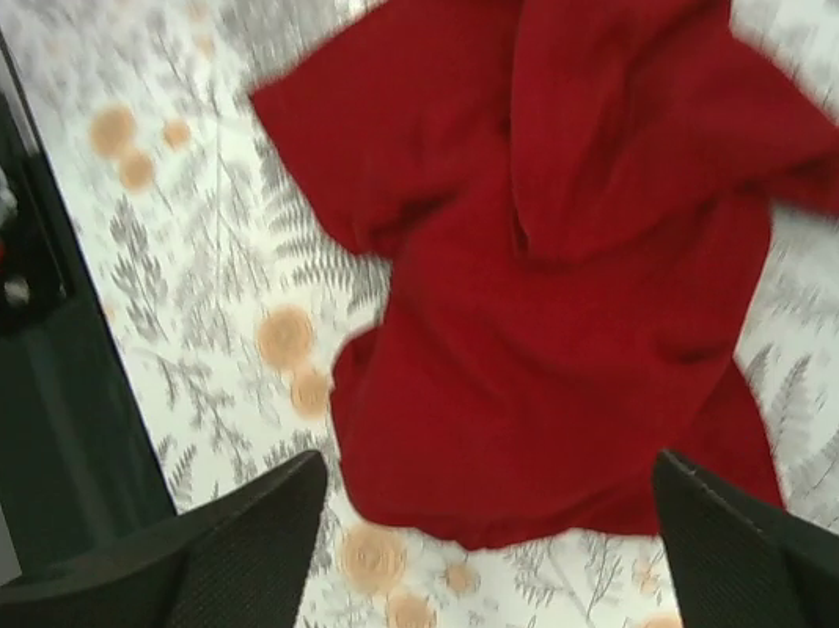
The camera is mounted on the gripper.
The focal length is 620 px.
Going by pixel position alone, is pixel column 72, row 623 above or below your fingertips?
below
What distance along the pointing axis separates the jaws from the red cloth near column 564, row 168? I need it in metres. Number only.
0.187
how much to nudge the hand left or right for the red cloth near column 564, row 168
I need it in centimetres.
right: 3.4
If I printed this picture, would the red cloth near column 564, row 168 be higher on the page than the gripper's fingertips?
yes
